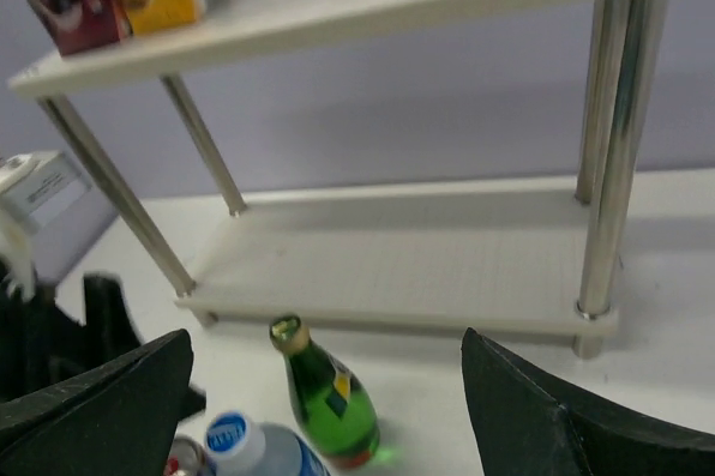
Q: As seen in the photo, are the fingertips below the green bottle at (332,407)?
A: No
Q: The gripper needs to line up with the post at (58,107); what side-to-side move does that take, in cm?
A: Left: 25.3 centimetres
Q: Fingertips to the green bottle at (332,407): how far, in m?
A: 0.244 metres
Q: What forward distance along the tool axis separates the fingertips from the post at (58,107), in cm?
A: 31.1 centimetres
